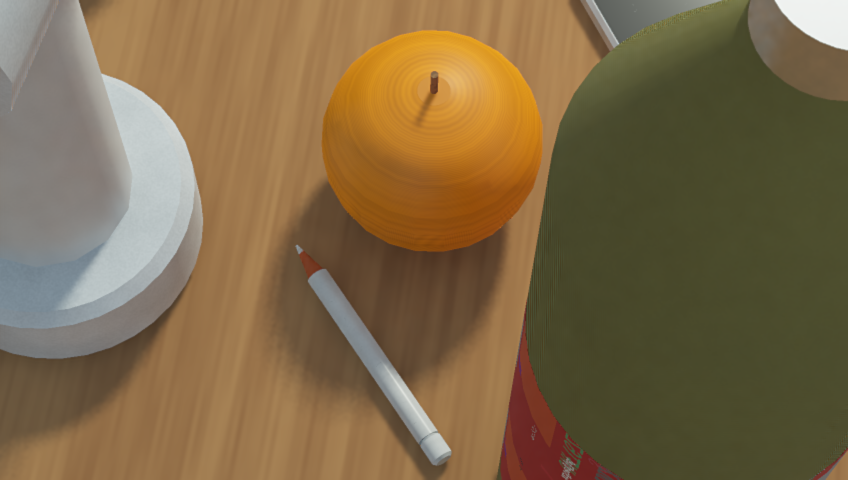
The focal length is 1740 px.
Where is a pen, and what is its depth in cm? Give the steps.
Pixel: (376, 361)
Endpoints: (296, 245), (444, 461)
Size in pixels = √((444 − 296)² + (461 − 245)²) = 262 px
True size ≈ 9.2 cm
Distance = focal length × true size ÷ size in pixels = 1740 × 9.2 ÷ 262 = 61.1 cm
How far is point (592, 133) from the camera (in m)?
0.343
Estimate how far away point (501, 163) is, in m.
0.553
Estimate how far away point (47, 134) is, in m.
0.491
